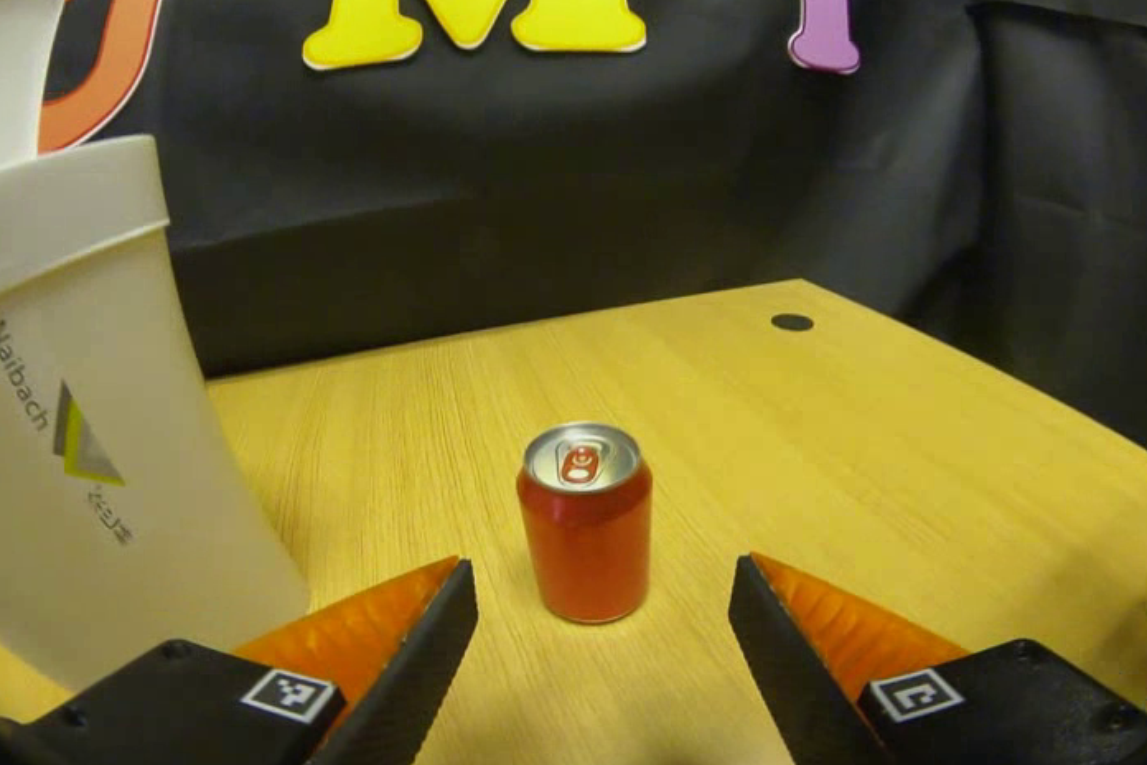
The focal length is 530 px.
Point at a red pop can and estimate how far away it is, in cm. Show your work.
Pixel: (585, 482)
Edge pixels: (524, 522), (648, 522)
Span in pixels = 648 - 524 = 124 px
Real span ≈ 5.2 cm
Depth = focal length · real span / span in pixels = 530 · 5.2 / 124 = 22.2 cm
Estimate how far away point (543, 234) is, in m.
0.54
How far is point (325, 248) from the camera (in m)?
0.44
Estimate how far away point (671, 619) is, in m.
0.24
